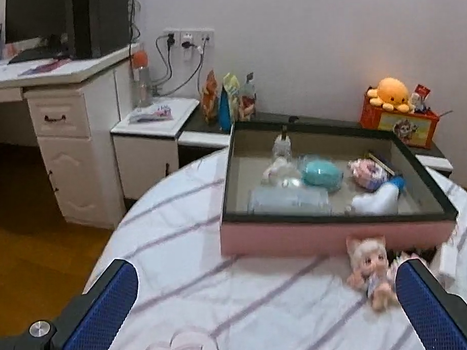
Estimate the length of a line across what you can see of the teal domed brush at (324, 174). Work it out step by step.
True size ~ 6.0 cm
Opposite edges: (302, 167), (342, 180)
Apparent size = sqrt((342 - 302)**2 + (180 - 167)**2) = 42 px
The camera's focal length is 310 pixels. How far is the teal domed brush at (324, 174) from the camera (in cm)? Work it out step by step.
Distance = focal length * true size / apparent size = 310 * 6.0 / 42 = 44.3 cm
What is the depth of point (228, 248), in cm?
32.6
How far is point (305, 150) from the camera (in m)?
0.52
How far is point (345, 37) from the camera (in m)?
1.31
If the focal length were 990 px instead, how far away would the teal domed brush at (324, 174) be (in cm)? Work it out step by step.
Distance = focal length * true size / apparent size = 990 * 6.0 / 42 = 141.4 cm
